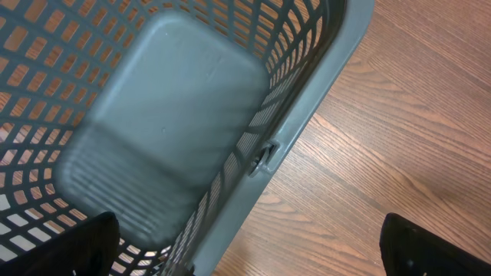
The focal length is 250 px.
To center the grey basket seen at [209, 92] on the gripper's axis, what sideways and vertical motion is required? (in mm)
63 millimetres left, then 42 millimetres down
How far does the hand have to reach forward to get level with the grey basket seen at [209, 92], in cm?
33.8 centimetres
